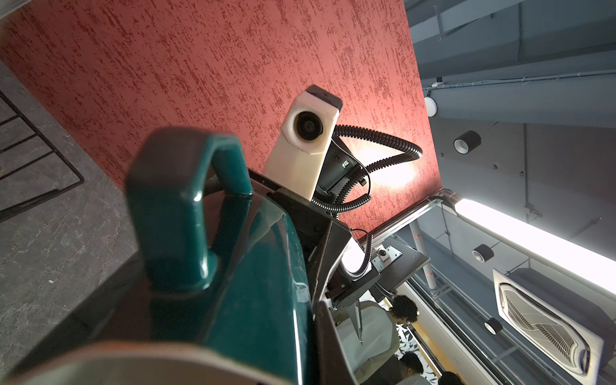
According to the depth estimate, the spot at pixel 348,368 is 61 mm from the camera.
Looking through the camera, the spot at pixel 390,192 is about 855 mm away.
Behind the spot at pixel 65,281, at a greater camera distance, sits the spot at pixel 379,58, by 332 mm.
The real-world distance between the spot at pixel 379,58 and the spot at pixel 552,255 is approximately 684 mm.
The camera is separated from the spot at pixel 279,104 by 649 mm.
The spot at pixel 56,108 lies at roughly 525 mm from the camera.
